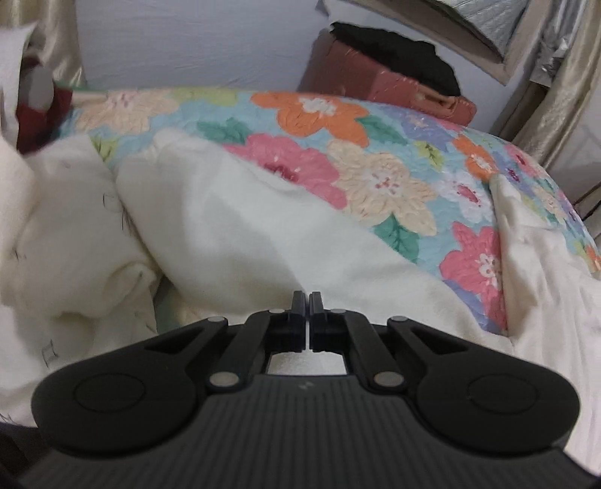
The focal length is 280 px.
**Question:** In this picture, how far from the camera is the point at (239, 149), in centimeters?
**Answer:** I'd estimate 28.8 cm.

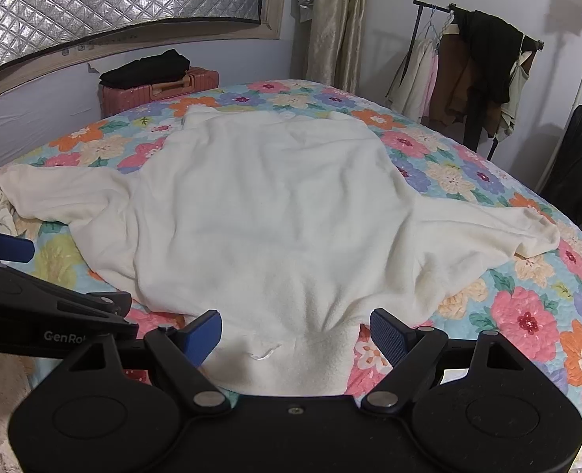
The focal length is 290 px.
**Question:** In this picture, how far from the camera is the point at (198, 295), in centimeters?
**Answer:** I'd estimate 30.9 cm.

